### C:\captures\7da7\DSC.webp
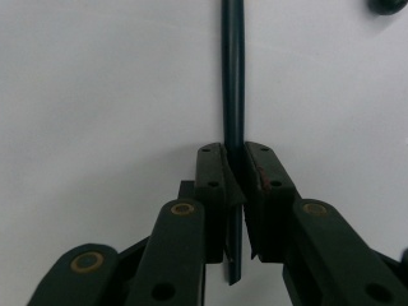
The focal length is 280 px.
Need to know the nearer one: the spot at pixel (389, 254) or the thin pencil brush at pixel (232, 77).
Of the spot at pixel (389, 254) and the thin pencil brush at pixel (232, 77), the lower depth value goes to the thin pencil brush at pixel (232, 77).
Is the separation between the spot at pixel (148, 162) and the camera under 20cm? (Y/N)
Y
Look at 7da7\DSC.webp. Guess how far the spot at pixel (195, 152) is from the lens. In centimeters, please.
In camera coordinates, the spot at pixel (195, 152) has a depth of 10.4cm.
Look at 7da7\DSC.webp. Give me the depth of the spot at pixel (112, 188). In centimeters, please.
The z-distance from the camera to the spot at pixel (112, 188) is 10.5cm.
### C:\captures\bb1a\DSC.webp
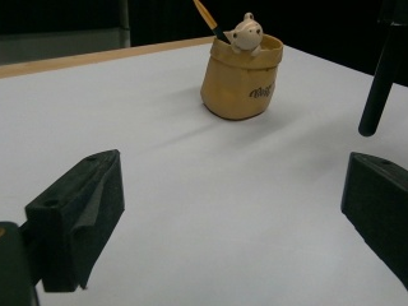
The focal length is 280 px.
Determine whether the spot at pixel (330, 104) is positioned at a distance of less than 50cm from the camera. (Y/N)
Y
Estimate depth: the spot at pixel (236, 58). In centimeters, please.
Measured from the camera, the spot at pixel (236, 58) is 27.0cm away.
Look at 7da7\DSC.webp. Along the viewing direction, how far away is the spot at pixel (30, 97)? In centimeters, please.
The depth of the spot at pixel (30, 97) is 9.6cm.
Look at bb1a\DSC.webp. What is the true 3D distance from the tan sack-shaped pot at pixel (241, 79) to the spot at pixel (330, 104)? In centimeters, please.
The distance of the tan sack-shaped pot at pixel (241, 79) from the spot at pixel (330, 104) is about 16.8cm.
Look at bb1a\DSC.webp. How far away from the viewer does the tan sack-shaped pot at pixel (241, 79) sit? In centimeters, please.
The distance between the lens and the tan sack-shaped pot at pixel (241, 79) is 28.1cm.
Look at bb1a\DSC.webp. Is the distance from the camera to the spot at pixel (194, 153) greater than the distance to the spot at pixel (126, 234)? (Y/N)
Y
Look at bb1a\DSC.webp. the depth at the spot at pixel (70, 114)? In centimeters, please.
Judging by eye, the spot at pixel (70, 114) is 28.7cm from the camera.
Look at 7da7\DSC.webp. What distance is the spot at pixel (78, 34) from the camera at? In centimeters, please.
The range from the camera to the spot at pixel (78, 34) is 9.3cm.
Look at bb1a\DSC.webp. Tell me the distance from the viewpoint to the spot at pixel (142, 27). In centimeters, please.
The distance between the lens and the spot at pixel (142, 27) is 180.7cm.
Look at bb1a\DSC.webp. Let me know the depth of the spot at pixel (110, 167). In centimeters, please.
Looking through the camera, the spot at pixel (110, 167) is about 8.4cm away.
